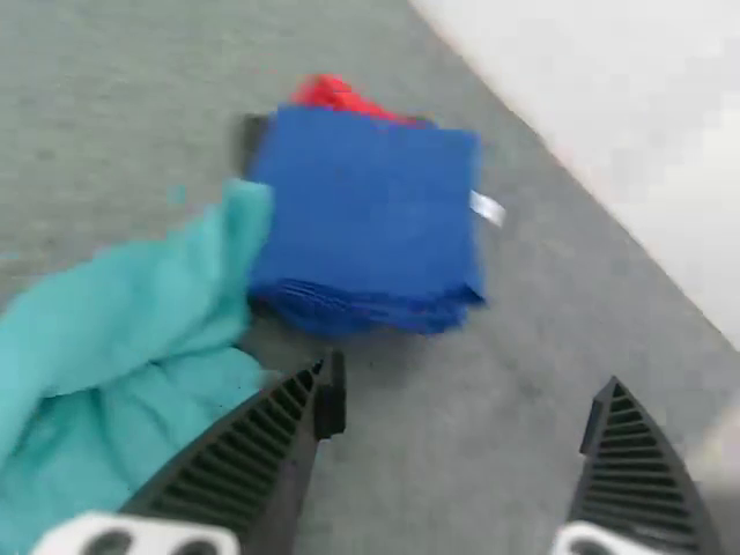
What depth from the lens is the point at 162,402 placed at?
27.0 centimetres

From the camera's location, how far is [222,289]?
0.286 meters

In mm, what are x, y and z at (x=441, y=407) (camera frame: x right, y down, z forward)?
(38, 82, 331)

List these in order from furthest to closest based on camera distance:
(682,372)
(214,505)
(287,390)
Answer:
(682,372) → (287,390) → (214,505)

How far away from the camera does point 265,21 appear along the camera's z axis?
47.6 centimetres

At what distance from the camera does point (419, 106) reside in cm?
47.7

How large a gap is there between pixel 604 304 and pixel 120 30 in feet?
1.459

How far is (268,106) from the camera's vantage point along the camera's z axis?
1.381 feet

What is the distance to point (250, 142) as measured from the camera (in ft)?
1.247

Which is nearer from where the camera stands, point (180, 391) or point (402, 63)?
point (180, 391)

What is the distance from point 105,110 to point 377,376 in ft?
0.878

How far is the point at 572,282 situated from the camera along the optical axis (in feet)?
1.388

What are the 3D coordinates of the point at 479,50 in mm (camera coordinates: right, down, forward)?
(101, -235, 538)

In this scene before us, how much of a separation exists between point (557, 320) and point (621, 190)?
7.03 inches

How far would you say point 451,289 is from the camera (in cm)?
29.3

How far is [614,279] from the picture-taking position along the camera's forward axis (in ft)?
1.444

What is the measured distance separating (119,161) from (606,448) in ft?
1.158

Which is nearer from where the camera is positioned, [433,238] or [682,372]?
[433,238]

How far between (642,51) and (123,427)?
1.534 feet

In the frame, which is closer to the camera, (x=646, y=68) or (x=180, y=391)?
(x=180, y=391)

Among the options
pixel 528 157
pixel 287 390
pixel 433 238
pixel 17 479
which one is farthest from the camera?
pixel 528 157

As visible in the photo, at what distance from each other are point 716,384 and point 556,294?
144 mm

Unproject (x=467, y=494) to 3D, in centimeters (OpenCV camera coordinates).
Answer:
(5.1, 12.7, 30.8)
